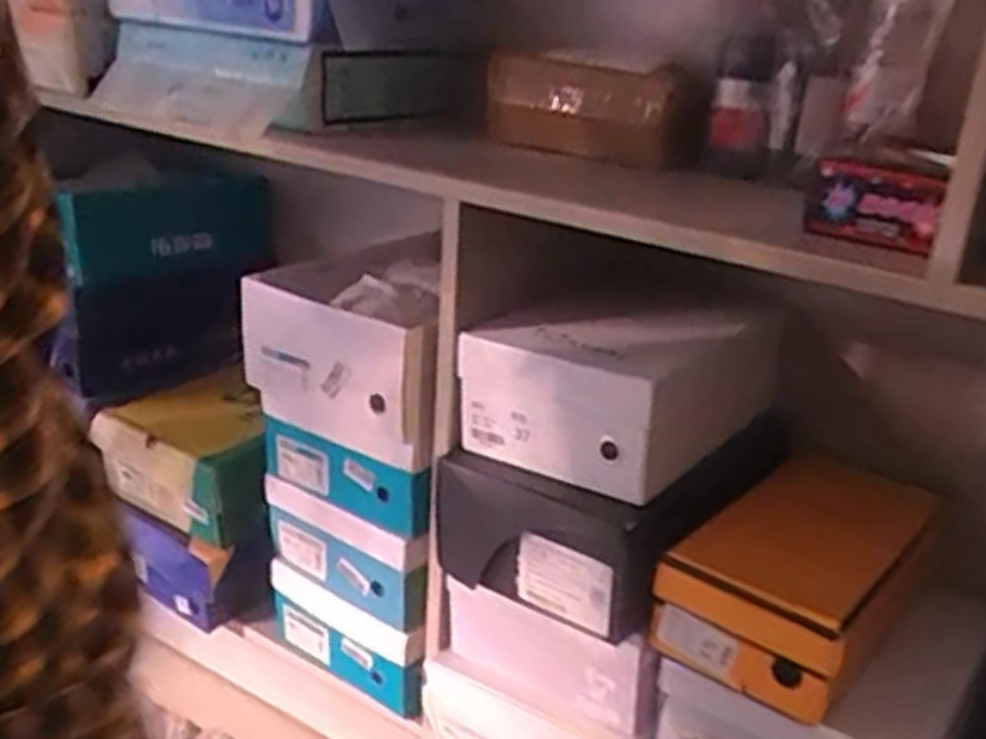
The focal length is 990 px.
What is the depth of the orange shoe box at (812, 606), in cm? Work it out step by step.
Endpoints: (844, 463), (732, 690)
Real size ≈ 23.7 cm
Size in pixels = sqrt((844 - 732)^2 + (690 - 463)^2) = 253 px
Distance = focal length * real size / size in pixels = 990 * 23.7 / 253 = 92.7 cm
